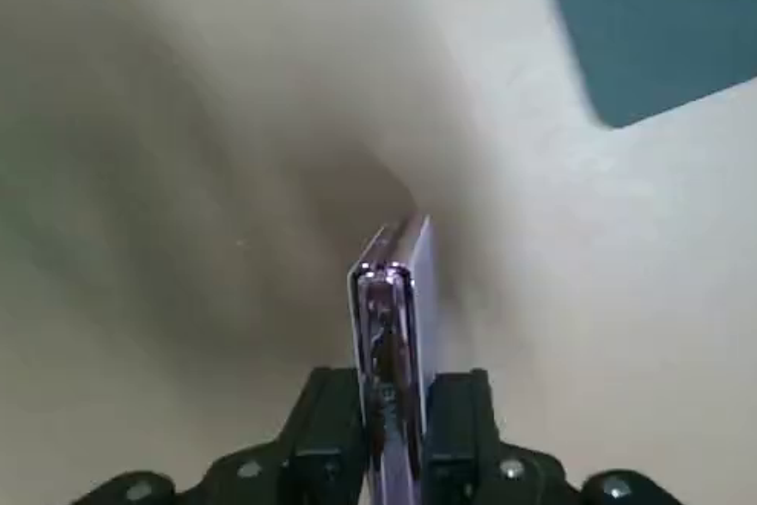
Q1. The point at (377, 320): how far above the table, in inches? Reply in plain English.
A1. The point at (377, 320) is 5 inches above the table.

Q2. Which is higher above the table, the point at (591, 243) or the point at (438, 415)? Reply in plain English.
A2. Of the point at (591, 243) and the point at (438, 415), the point at (438, 415) is higher.

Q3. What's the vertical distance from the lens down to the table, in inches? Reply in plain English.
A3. The camera is 9 inches above the table.

